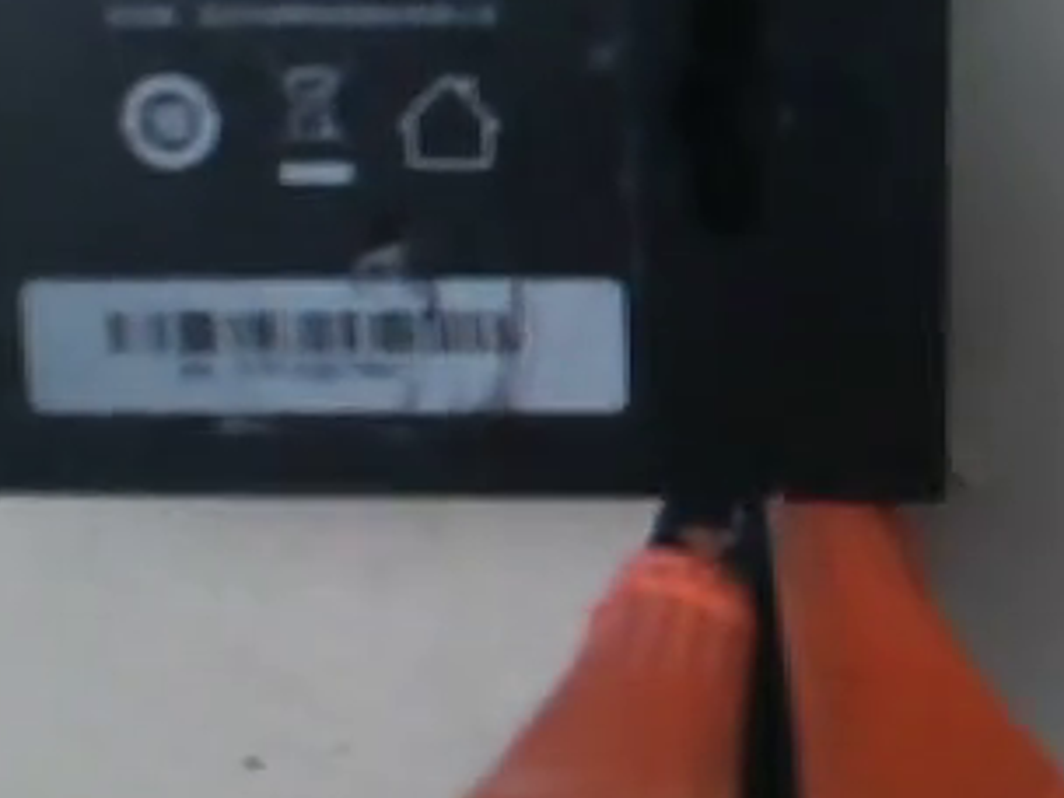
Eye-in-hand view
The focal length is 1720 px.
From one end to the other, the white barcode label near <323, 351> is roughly 0.040 m.
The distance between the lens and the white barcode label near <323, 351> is 0.114 m.
